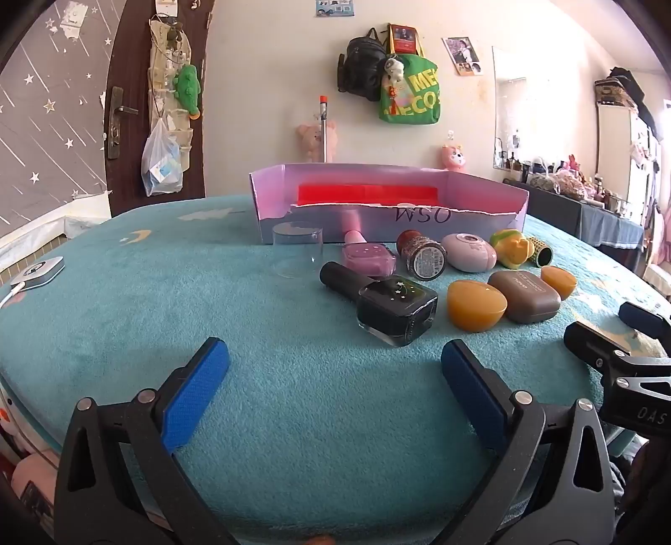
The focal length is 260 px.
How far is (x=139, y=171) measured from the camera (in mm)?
715

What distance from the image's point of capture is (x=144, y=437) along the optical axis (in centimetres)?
4.5

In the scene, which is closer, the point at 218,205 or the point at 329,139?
the point at 218,205

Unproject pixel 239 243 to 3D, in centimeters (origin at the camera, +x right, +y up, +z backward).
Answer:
(-9.5, 2.5, -25.0)

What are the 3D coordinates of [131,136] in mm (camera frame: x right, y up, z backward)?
(-718, 467, -622)

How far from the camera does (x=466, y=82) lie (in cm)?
108.7

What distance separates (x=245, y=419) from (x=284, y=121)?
4.610 feet

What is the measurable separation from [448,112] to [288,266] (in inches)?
58.61

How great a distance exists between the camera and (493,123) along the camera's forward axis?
119.2 centimetres

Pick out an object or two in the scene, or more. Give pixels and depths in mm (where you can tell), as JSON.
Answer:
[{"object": "brown case", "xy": [524, 295], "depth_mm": 125}, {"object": "torn purple cardboard box", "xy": [482, 218], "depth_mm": 237}, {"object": "studded cylinder", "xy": [541, 251], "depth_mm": 200}, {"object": "black nail-polish bottle", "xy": [389, 308], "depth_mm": 117}, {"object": "dark door", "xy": [128, 101]}, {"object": "pink oval case", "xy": [469, 251], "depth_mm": 184}]

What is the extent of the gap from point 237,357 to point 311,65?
1460 millimetres

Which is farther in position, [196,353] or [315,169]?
[315,169]

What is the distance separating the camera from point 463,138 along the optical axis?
124.1cm

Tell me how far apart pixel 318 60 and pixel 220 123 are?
63.3 cm

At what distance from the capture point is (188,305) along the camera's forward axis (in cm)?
14.7

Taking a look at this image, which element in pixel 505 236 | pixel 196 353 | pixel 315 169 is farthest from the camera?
pixel 315 169

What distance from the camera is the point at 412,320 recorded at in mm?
113

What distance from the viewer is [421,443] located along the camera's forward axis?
7.1 cm
